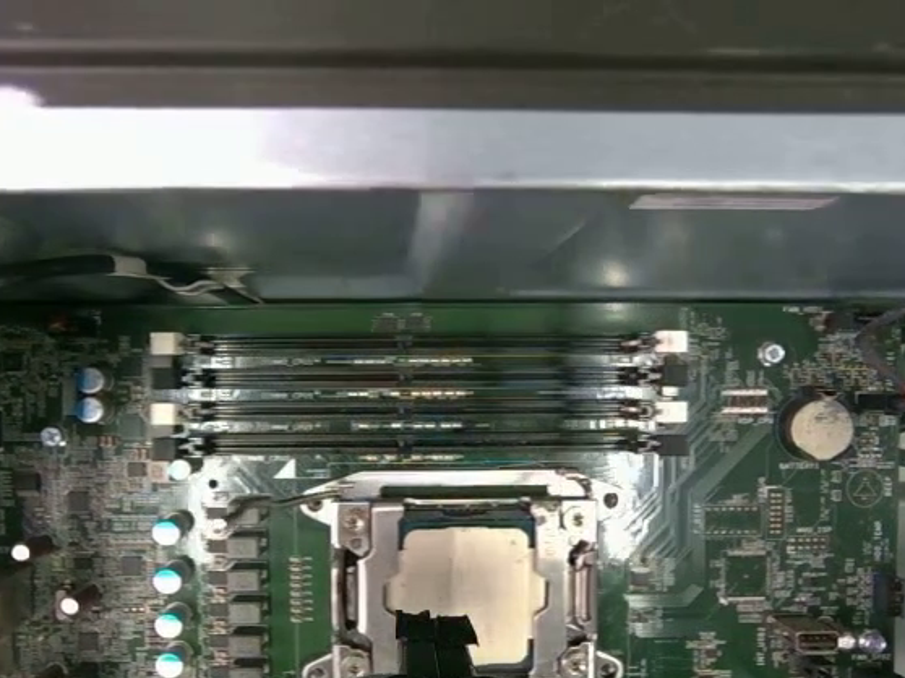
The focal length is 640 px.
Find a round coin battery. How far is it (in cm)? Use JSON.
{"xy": [813, 425], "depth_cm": 20.3}
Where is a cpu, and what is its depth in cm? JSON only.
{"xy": [480, 592], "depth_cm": 20.0}
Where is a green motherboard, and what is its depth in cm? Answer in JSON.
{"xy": [737, 568], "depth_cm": 21.0}
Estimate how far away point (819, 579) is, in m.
0.211
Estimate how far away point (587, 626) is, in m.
0.204
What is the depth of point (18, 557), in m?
0.193
